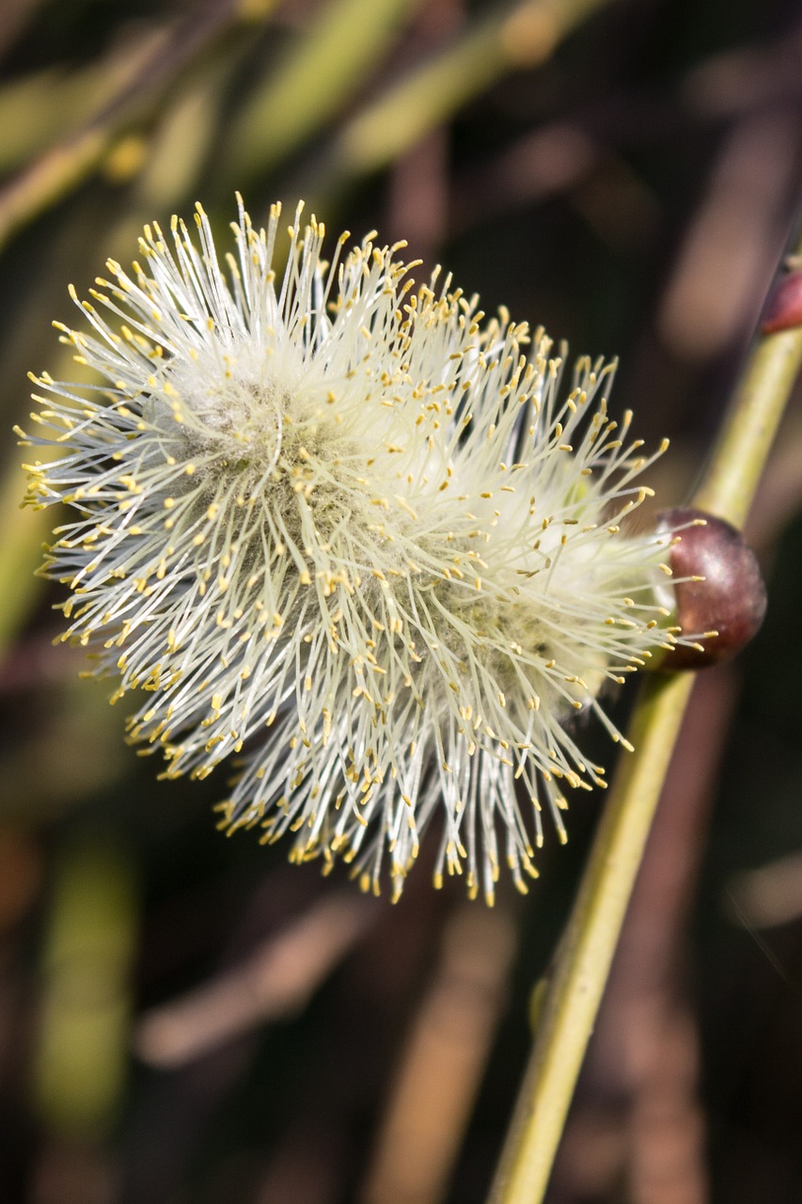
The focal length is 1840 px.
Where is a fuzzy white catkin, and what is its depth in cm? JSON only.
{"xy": [347, 545], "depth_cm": 7.1}
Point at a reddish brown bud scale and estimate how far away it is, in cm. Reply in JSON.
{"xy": [715, 590], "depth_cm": 7.2}
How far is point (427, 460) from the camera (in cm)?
7.3
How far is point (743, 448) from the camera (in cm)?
7.5
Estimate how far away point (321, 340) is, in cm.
7.3
